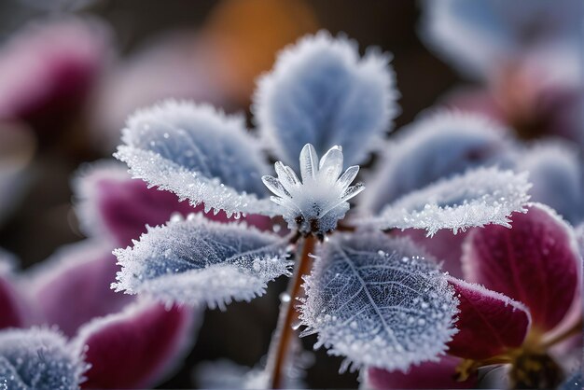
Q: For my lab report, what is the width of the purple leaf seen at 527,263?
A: 16 millimetres
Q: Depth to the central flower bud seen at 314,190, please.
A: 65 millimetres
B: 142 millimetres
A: B
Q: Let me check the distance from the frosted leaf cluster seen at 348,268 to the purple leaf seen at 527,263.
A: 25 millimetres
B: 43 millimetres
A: A
